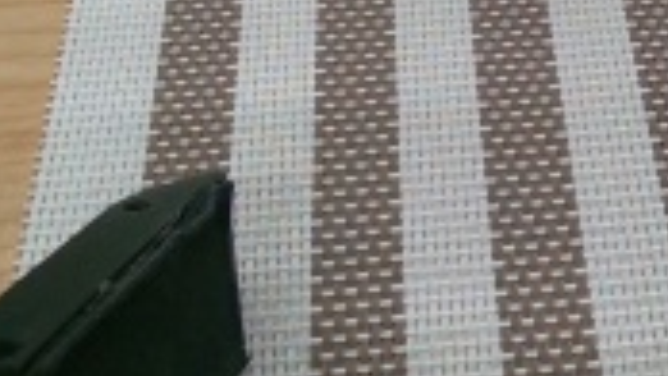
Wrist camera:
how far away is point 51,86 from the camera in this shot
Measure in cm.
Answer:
About 13.0 centimeters.
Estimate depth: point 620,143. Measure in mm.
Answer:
About 107 millimeters.
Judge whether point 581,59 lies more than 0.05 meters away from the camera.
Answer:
Yes.
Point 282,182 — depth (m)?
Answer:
About 0.115 meters.
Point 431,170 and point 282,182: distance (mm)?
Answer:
About 20 millimeters.
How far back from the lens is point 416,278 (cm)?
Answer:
About 10.5 centimeters.
